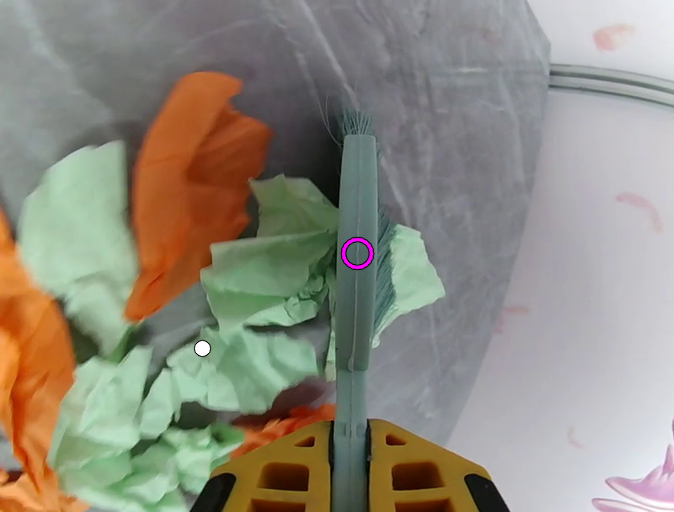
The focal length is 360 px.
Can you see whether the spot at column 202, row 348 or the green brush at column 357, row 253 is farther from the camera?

The spot at column 202, row 348.

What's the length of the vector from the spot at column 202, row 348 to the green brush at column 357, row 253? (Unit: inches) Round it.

4 inches.

